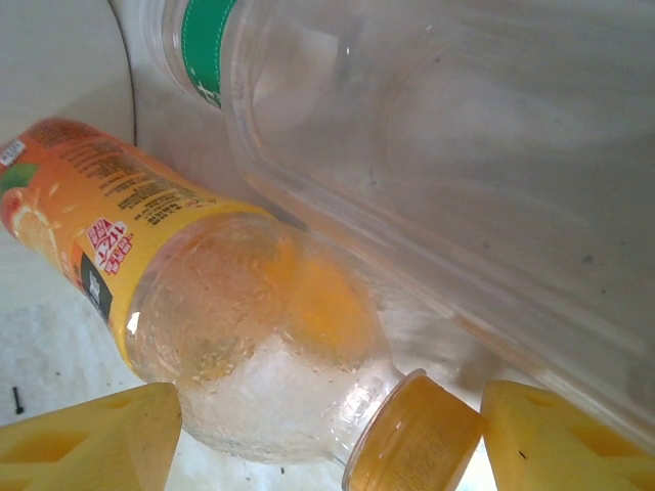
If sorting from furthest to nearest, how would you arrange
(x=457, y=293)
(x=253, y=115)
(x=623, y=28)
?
(x=253, y=115), (x=457, y=293), (x=623, y=28)

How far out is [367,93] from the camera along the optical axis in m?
0.126

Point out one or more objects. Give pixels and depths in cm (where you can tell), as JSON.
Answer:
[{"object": "clear green-label bottle", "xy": [430, 143]}, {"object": "orange juice bottle", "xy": [246, 338], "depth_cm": 9.1}]

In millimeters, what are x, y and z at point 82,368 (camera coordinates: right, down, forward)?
(-177, 86, 287)

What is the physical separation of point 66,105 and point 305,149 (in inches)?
5.13

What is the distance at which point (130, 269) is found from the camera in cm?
10.4

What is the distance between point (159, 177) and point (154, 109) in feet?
0.308

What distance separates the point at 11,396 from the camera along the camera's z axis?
0.412 meters

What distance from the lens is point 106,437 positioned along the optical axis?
66 mm

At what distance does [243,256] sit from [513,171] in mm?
71

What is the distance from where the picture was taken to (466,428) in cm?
8.3

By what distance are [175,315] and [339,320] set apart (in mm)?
40

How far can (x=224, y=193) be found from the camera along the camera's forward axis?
173 millimetres

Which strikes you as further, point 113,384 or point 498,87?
point 113,384

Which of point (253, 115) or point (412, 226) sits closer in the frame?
point (412, 226)

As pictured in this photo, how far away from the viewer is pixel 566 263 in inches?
3.74

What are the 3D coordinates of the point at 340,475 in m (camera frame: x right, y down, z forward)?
(0.004, 0.081, 0.143)

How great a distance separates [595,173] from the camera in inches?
3.56
